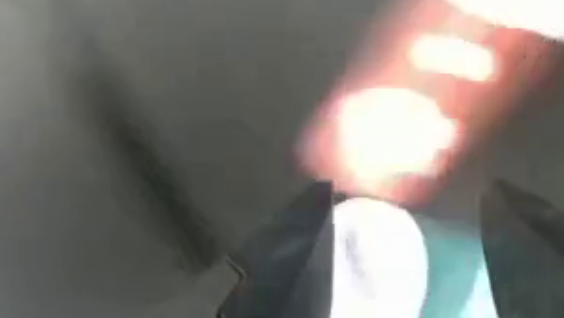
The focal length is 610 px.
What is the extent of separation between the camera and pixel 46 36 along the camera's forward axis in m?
0.230

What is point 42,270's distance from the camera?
290 millimetres

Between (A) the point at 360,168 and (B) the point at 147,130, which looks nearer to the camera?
(A) the point at 360,168

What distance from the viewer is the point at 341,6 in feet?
0.490

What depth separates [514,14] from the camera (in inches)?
4.70

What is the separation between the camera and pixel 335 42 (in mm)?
154

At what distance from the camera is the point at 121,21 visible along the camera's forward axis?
202 mm

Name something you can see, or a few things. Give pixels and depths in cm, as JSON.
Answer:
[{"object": "orange-pink bottle", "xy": [450, 66], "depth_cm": 13.2}]

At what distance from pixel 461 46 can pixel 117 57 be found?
125mm

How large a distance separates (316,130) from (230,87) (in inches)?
1.26

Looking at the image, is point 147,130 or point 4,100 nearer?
point 147,130

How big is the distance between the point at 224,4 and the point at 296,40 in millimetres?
26

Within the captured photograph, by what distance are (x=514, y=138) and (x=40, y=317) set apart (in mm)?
250

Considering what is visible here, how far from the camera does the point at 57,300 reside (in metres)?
0.290

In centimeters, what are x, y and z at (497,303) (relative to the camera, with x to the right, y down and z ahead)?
(3.5, 2.3, 9.6)

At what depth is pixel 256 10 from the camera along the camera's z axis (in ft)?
0.545

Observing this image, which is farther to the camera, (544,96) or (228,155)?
(228,155)

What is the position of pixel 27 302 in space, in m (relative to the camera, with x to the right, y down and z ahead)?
(-0.119, 0.067, 0.308)
